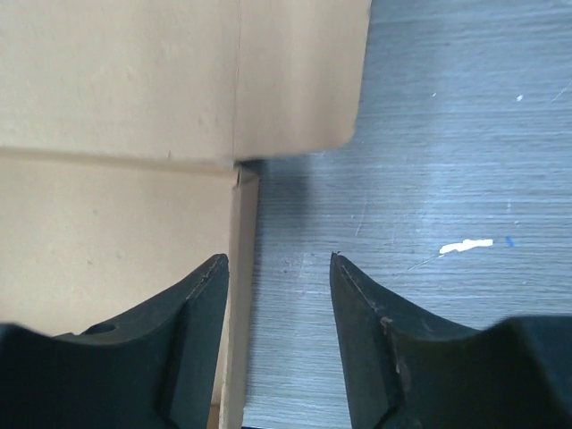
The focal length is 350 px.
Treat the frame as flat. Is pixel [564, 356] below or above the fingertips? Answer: below
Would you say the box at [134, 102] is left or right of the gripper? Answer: left
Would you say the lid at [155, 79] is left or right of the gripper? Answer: left
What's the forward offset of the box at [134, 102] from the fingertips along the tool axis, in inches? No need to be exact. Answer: approximately 3 in
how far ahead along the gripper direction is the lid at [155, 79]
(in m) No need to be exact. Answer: approximately 0.08 m
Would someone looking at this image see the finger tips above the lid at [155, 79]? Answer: no
